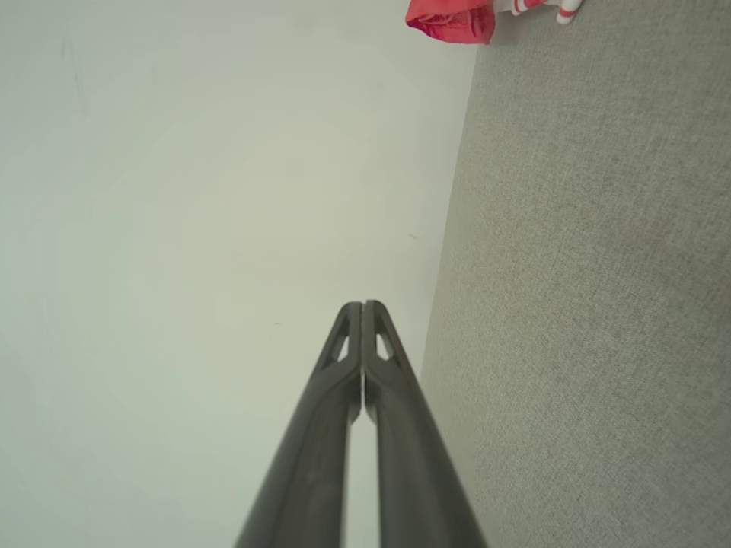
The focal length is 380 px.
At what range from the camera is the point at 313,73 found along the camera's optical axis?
0.546 m

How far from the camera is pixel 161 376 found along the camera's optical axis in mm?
733

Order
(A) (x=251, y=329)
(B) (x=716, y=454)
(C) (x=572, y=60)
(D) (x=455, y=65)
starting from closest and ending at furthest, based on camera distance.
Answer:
(B) (x=716, y=454) < (C) (x=572, y=60) < (D) (x=455, y=65) < (A) (x=251, y=329)

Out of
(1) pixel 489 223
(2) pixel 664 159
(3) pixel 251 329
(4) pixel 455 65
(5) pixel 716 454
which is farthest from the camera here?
(3) pixel 251 329

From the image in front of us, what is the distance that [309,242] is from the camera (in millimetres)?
640

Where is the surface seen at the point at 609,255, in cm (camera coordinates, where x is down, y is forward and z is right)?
(-0.9, 17.4, 11.7)

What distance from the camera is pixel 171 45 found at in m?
0.528

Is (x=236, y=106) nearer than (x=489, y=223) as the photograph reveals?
No

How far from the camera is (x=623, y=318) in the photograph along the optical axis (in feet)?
0.536

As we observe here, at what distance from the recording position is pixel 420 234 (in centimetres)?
63.9

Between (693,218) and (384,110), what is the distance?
49.1 centimetres

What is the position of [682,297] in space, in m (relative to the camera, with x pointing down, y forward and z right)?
(0.009, 0.137, 0.123)

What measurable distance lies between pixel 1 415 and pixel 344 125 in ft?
2.762

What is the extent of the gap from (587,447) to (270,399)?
690 mm

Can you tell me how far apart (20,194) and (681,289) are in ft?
2.624

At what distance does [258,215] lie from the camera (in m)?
0.621

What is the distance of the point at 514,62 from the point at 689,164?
0.191 meters

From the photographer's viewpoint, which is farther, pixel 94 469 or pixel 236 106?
pixel 94 469

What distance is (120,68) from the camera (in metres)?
0.532

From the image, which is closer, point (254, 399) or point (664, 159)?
point (664, 159)

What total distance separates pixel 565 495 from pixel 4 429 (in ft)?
3.212

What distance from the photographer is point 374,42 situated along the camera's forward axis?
0.532 meters

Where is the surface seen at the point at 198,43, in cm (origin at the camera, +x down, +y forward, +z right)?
(-31.3, 52.8, -22.6)
